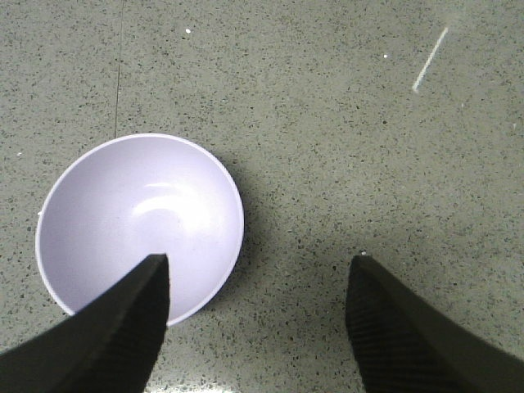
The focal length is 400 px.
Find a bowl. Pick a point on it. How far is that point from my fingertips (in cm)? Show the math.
Where the fingertips would meet: at (261, 284), depth ≈ 12.0 cm
Bowl: at (146, 194), depth ≈ 31.3 cm
Ahead = object depth - fingertip depth = 31.3 - 12.0 = 19.3 cm
Right of the fingertips ≈ -8.9 cm
Down from the fingertips ≈ -2.1 cm
Total distance = √(ahead² + right² + down²) = √(19.3² + (-8.9)² + (-2.1)²) = 21.4 cm
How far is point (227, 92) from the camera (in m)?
0.37
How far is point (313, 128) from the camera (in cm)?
35.8
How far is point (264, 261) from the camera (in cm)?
31.4
